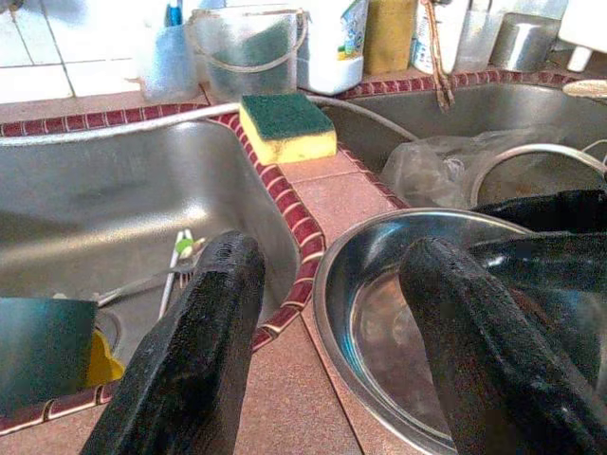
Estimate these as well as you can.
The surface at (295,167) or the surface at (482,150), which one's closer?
The surface at (295,167).

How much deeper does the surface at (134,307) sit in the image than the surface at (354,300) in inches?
7.4 inches.

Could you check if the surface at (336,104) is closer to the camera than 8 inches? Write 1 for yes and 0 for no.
0

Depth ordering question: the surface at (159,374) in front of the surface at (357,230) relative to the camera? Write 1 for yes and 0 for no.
1

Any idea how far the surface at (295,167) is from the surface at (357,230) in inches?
4.6 inches.

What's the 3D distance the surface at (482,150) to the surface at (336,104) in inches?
9.1 inches.

